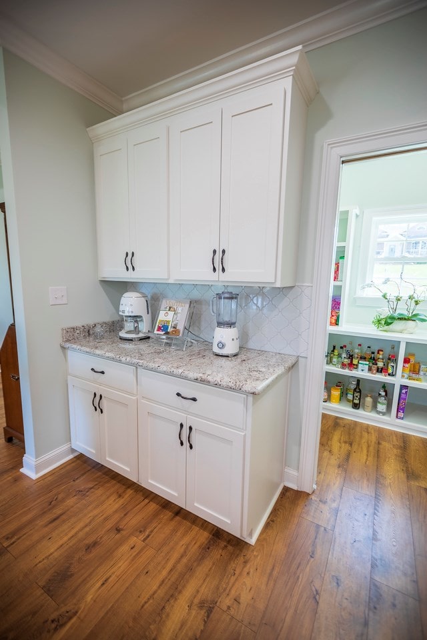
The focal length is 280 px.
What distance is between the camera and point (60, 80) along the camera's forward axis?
1827 mm

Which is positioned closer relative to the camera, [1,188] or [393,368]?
[393,368]

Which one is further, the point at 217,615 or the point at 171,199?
the point at 171,199

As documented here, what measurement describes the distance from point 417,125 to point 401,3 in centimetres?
56

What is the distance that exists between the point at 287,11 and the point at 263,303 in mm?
1527

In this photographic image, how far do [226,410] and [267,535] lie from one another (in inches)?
31.6

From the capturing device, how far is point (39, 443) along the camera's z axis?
6.35 feet

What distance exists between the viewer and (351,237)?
2910mm

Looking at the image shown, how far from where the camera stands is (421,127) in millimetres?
1343

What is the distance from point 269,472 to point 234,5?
2486mm

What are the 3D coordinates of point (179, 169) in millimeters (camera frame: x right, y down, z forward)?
(-204, -912, 1687)

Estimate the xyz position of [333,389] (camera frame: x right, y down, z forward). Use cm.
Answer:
(129, 75, 298)

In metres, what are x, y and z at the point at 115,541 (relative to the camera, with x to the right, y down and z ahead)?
(-0.52, 1.17, 1.47)

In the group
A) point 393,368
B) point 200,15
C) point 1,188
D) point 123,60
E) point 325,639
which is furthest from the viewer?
point 1,188

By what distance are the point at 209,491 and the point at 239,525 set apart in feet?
0.66

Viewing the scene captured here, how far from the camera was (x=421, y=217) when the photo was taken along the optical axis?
2787mm

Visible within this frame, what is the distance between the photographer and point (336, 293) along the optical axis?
3.12 m

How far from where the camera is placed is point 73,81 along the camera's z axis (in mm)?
1886

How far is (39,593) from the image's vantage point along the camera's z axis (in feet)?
3.98

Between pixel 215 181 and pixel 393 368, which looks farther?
pixel 393 368

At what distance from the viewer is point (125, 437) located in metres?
1.75

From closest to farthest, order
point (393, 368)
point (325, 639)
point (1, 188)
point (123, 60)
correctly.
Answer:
point (325, 639) < point (123, 60) < point (393, 368) < point (1, 188)

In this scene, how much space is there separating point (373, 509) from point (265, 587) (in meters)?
0.87
